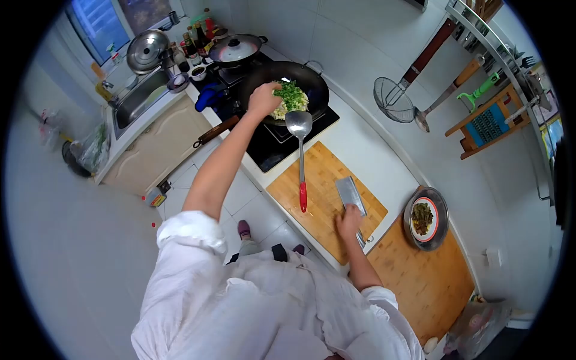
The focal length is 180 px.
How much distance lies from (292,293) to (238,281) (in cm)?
7.2

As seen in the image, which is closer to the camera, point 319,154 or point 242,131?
point 242,131

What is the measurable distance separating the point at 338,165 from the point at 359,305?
22.89 inches

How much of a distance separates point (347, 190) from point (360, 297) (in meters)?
0.499

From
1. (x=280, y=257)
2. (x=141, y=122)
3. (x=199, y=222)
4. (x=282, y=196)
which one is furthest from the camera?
(x=141, y=122)

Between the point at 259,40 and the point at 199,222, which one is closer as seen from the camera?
the point at 199,222

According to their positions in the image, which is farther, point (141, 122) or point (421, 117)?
point (141, 122)

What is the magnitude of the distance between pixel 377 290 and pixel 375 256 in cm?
37.1

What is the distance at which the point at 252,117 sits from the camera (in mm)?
370

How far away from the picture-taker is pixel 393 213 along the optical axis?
0.700m

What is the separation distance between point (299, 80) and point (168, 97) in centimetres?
72.5

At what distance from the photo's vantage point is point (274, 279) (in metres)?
0.236

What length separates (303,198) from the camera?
2.152ft

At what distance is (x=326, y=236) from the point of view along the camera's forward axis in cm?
65.7

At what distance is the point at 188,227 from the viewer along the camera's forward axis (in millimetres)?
218

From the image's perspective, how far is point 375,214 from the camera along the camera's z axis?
68.9cm

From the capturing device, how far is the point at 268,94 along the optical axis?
0.389 m

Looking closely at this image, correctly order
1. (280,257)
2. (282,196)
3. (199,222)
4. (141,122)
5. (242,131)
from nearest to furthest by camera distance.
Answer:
(199,222)
(242,131)
(280,257)
(282,196)
(141,122)

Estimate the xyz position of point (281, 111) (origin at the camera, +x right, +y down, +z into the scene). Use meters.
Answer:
(-0.022, -0.289, 0.698)

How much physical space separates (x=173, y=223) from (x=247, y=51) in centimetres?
91.4

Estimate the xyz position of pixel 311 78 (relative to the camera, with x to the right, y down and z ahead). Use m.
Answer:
(0.104, -0.448, 0.689)

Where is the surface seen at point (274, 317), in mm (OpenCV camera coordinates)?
(-14, 149, 165)

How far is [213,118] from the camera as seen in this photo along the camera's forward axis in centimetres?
75.6
